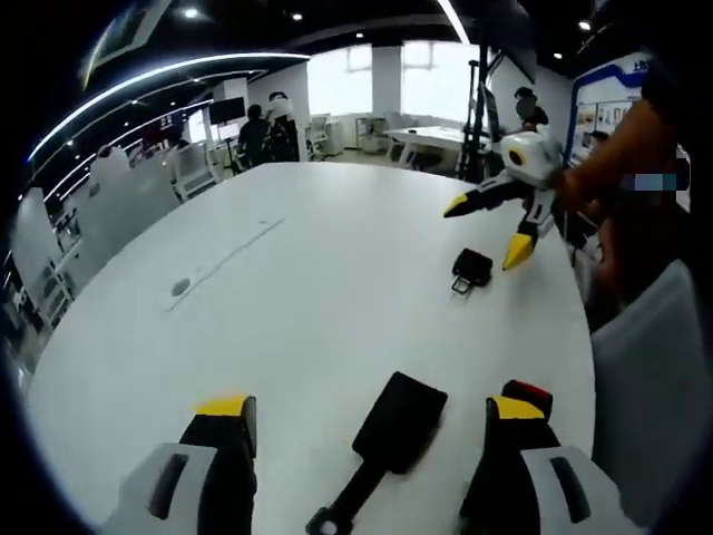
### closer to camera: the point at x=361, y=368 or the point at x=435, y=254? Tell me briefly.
The point at x=361, y=368, by the look of it.

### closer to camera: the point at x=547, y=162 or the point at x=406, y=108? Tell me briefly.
The point at x=547, y=162, by the look of it.

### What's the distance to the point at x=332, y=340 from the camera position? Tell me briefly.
About 24.2 cm.

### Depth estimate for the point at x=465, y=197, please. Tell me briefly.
27.8 cm.

